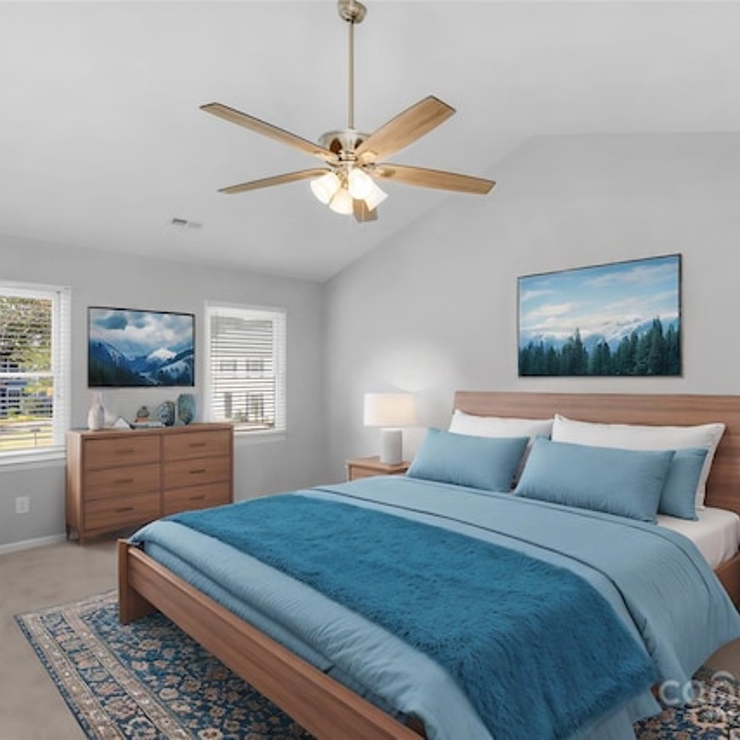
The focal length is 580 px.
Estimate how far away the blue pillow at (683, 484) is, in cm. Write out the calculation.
Edges: (689, 447), (677, 518)
Real size ≈ 36.7 cm
Size in pixels = √((689 - 677)² + (518 - 447)²) = 72 px
Distance from the camera = focal length · real size / size in pixels = 580 · 36.7 / 72 = 295.6 cm
